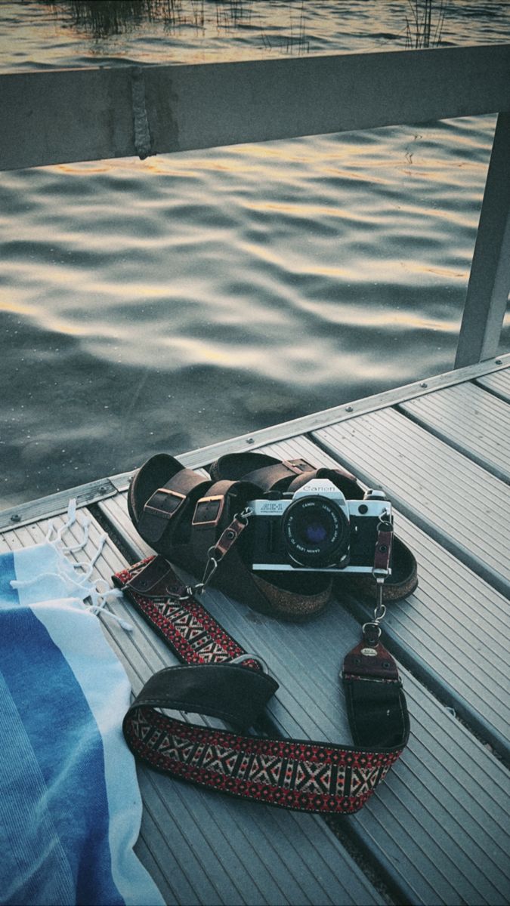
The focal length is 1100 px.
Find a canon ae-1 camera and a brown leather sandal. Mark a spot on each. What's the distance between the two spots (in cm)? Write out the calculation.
Canon ae-1 camera: pixel (314, 529), depth: about 104.1 cm
Brown leather sandal: pixel (201, 527), depth: about 106.4 cm
Offset in the image plane: about 10.9 cm
Depth offset = 106.4 - 104.1 = 2.3 cm
Straight-line distance = sqrt(offset in the image plane^2 + depth offset^2) = sqrt(10.9^2 + 2.3^2) = 11.1 cm
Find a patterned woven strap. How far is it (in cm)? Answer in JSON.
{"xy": [244, 750], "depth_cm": 91.9}
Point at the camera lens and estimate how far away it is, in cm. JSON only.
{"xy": [315, 531], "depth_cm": 104.0}
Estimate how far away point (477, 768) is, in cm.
93.8
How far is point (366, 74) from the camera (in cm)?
114.4
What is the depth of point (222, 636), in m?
1.037
